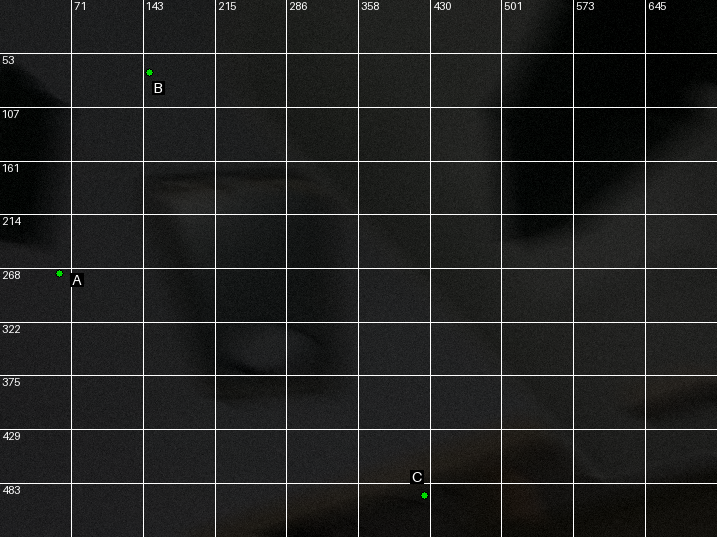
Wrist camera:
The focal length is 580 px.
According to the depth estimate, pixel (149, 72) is 8.2 inches from the camera.
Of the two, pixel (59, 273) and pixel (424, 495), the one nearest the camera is pixel (59, 273).
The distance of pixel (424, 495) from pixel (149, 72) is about 86.1 inches.
